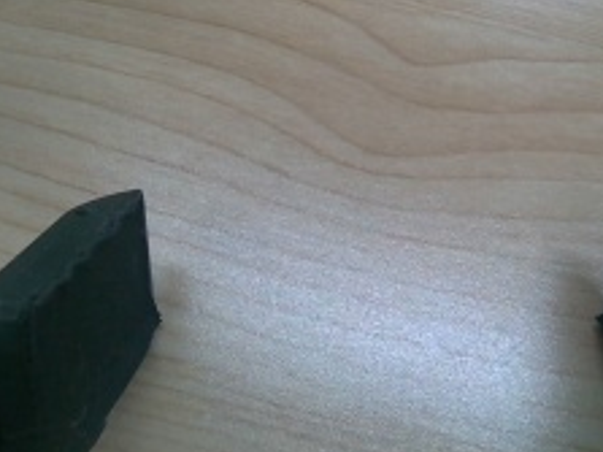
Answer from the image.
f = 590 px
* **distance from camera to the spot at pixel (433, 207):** 11.0 cm
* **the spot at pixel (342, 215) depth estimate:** 11.0 cm
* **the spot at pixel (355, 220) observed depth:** 10.9 cm
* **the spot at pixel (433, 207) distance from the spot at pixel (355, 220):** 1.5 cm
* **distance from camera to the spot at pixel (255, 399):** 9.7 cm
